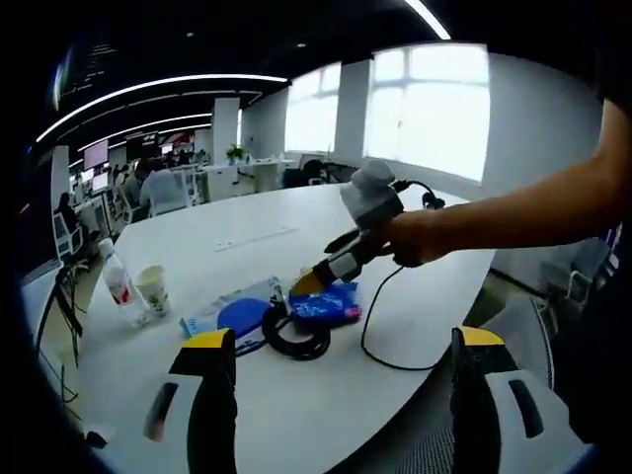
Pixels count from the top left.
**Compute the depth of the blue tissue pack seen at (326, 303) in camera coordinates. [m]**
The camera is 0.345 m from the blue tissue pack seen at (326, 303).

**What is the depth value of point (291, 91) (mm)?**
Maybe 3731 mm.

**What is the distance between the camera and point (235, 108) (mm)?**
4303 mm or so.

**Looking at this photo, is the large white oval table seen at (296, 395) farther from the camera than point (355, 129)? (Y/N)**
N

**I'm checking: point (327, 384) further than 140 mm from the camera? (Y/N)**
Y

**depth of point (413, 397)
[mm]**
Around 224 mm.

